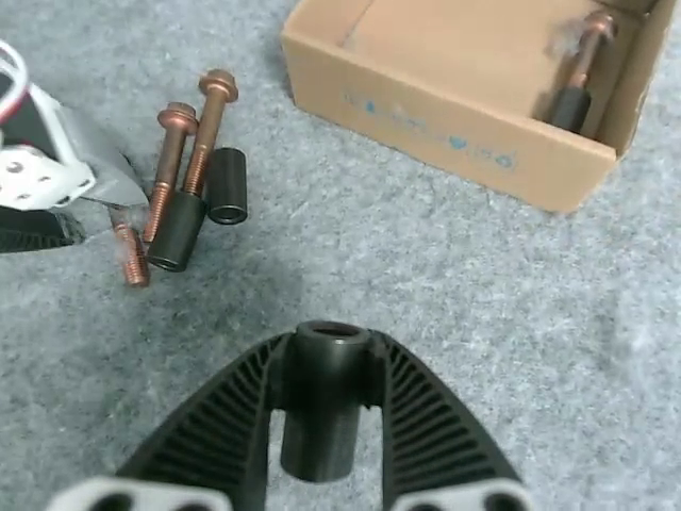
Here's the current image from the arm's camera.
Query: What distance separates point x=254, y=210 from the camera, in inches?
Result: It's about 9.1in away.
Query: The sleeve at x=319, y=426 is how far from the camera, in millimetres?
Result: Approximately 115mm.
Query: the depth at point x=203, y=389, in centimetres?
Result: Roughly 9.9cm.
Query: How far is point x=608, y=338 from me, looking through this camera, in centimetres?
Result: Around 20.4cm.
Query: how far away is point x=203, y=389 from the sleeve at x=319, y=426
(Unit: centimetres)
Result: About 3.1cm.
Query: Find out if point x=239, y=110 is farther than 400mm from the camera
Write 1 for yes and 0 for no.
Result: 0
